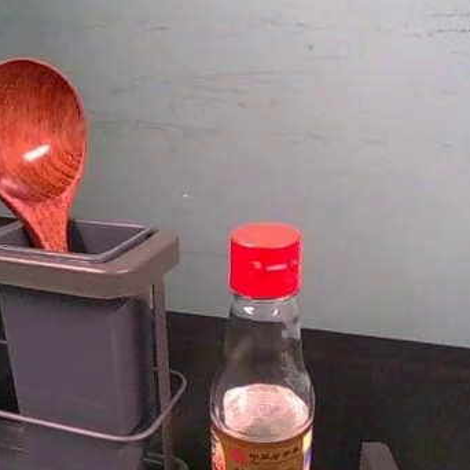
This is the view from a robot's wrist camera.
**Question:** Can I get the width of the red cap located at (265, 249) (m)?
**Answer:** 0.027

**Question:** Which is farther out, the red cap located at (265, 249) or the spoon located at (25, 131)?
**Answer:** spoon

**Question:** How far back from the lens is the bottle located at (263, 389) (m)?
**Answer:** 0.225

**Question:** Length of the straight line joining the bottle located at (263, 389) and the spoon located at (25, 131) (m)?
**Answer:** 0.165

